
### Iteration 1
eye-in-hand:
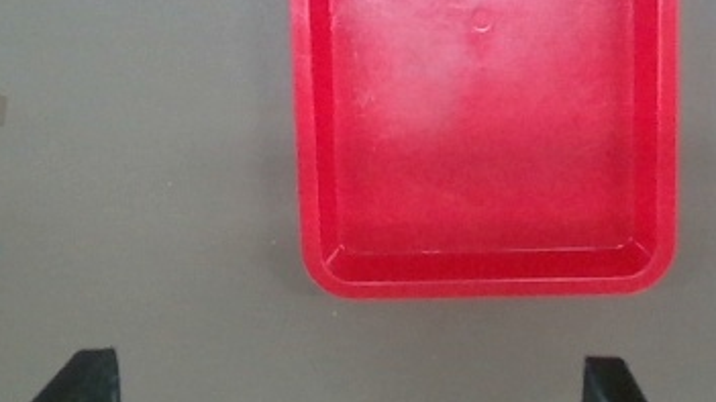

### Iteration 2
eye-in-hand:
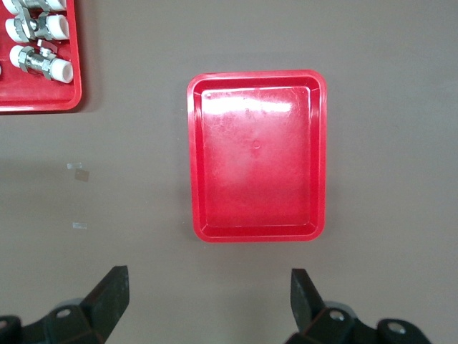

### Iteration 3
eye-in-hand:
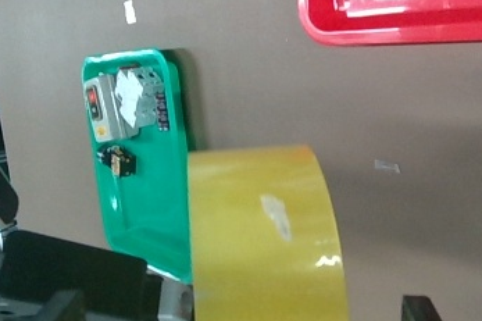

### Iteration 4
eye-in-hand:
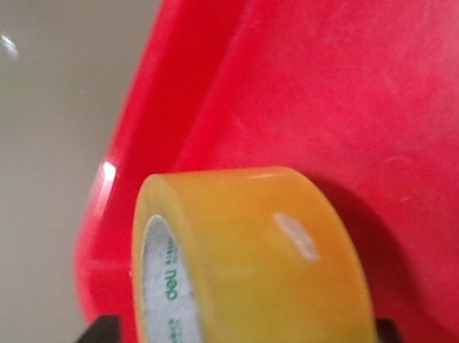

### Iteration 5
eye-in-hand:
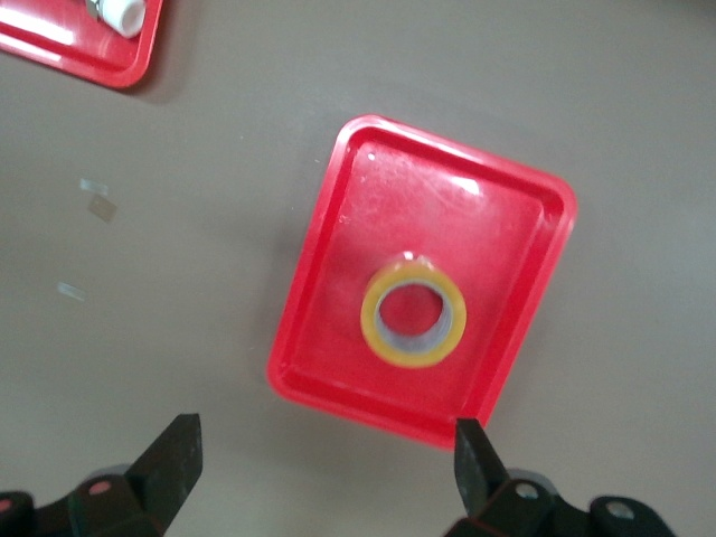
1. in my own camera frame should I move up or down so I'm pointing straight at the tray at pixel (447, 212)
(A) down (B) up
(B) up
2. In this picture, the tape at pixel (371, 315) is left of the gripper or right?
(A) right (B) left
(A) right
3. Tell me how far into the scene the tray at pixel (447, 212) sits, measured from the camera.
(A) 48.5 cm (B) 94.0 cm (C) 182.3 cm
(A) 48.5 cm
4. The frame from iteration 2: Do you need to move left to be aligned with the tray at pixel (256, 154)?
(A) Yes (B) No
(B) No
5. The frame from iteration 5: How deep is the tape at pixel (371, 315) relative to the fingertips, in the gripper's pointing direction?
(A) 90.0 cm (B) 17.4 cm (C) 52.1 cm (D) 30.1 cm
(D) 30.1 cm
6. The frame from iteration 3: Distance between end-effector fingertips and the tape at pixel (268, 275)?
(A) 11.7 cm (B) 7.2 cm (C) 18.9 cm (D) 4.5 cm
(D) 4.5 cm
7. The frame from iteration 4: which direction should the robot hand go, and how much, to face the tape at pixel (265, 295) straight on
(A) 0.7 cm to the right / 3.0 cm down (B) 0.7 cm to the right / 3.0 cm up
(B) 0.7 cm to the right / 3.0 cm up
